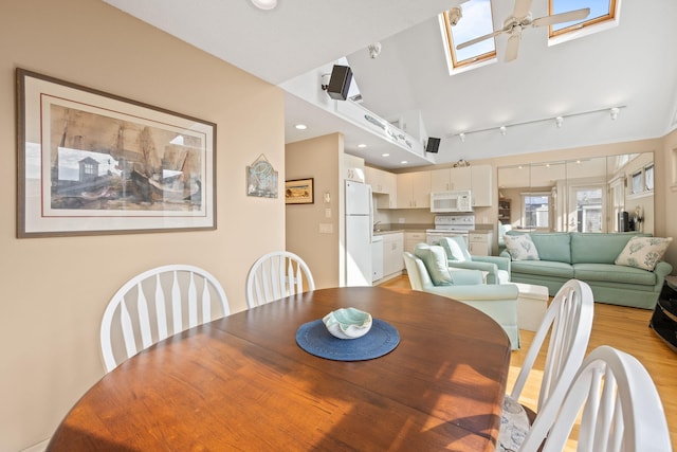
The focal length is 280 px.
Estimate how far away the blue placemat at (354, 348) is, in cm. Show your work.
Edges: (295, 340), (400, 339)
Actual size: about 36.5 cm
Size in the image = sqrt((400 - 295)^2 + (340 - 339)^2) = 105 px
Depth = focal length * actual size / size in the image = 280 * 36.5 / 105 = 97.3 cm
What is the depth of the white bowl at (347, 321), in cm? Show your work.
Edges: (321, 320), (372, 320)
Actual size: about 18.4 cm
Size in the image = 372 - 321 = 51 px
Depth = focal length * actual size / size in the image = 280 * 18.4 / 51 = 101.0 cm
